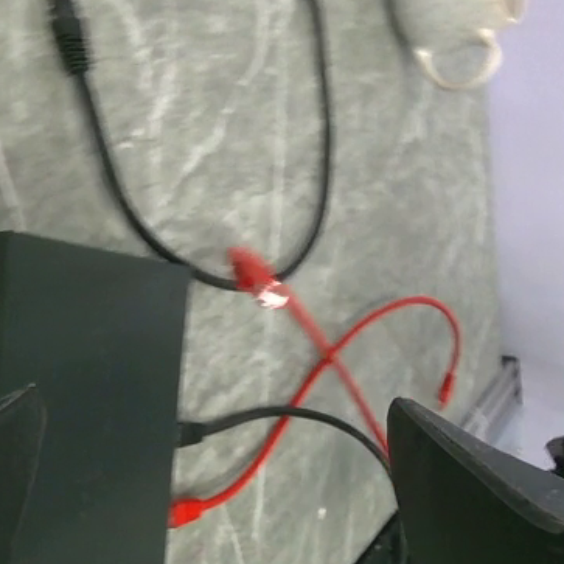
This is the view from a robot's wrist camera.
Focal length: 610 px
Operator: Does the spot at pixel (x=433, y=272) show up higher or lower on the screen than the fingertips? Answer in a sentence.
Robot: In the photo, the spot at pixel (x=433, y=272) appears higher than the fingertips.
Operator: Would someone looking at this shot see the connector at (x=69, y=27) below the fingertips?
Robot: No.
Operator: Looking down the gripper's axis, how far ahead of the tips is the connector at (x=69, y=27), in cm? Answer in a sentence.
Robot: The approach depth from the fingertips to the connector at (x=69, y=27) is about 19.1 cm.
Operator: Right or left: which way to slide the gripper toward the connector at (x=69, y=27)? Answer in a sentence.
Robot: To bring the tool in line with the connector at (x=69, y=27), nudge it left.
